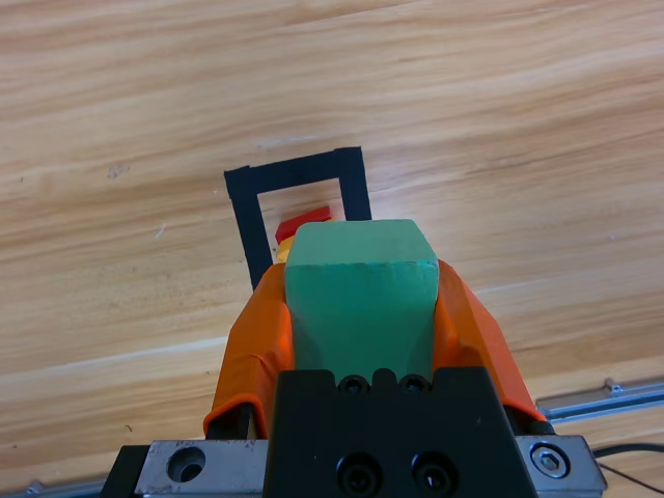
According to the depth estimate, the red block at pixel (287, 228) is 303 mm from the camera.
